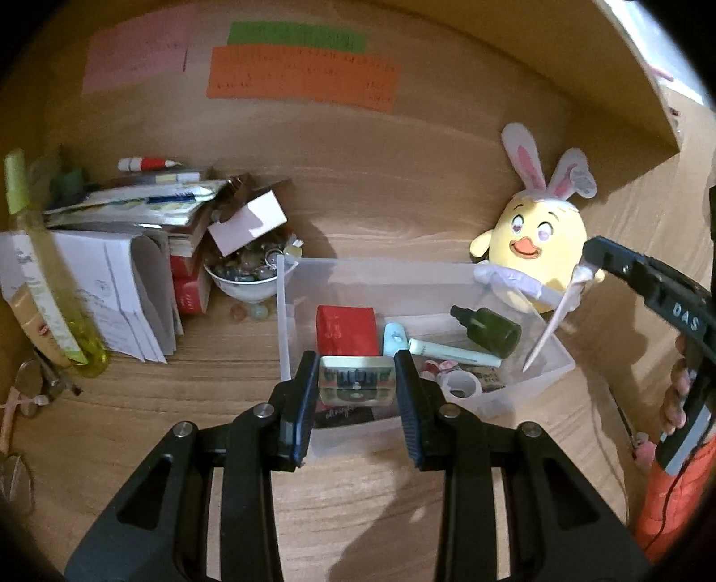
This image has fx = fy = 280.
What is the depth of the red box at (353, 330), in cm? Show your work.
Real size ≈ 5.8 cm
Edges: (316, 330), (377, 330)
Size in pixels = 377 − 316 = 61 px
Distance from the camera = focal length × real size ÷ size in pixels = 280 × 5.8 ÷ 61 = 26.6 cm
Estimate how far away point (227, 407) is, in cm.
19.7
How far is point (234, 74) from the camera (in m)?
0.200
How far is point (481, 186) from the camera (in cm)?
36.6
